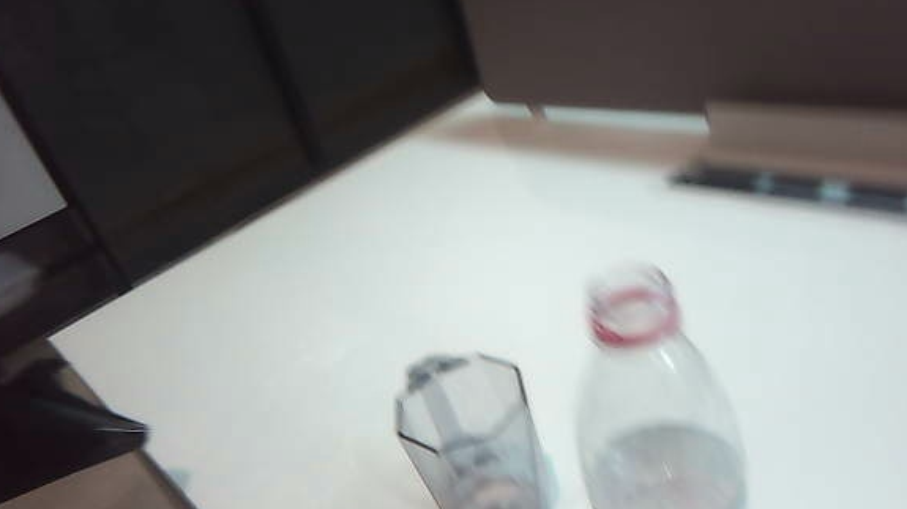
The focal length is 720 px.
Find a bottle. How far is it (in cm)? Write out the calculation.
Position in the image: (660, 453)
Edge pixels: (586, 480), (741, 449)
Size in pixels = √((741 - 586)² + (480 - 449)²) = 158 px
True size ≈ 6.0 cm
Depth = focal length · true size / size in pixels = 720 · 6.0 / 158 = 27.3 cm
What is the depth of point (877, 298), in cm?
54.5
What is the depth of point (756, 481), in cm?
43.5
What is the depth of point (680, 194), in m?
0.770
